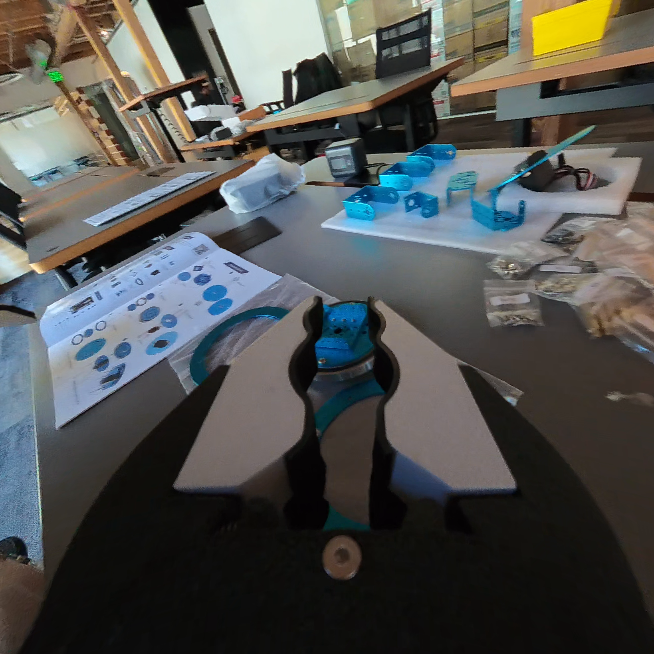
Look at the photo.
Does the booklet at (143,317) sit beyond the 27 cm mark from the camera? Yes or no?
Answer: Yes.
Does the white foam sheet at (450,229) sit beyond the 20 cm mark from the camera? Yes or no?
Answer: Yes.
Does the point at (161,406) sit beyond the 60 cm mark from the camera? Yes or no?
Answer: No.
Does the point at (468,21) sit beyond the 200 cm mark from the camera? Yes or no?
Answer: Yes.
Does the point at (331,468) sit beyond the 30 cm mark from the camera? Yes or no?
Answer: No.
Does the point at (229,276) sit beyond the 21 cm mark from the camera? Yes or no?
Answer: Yes.
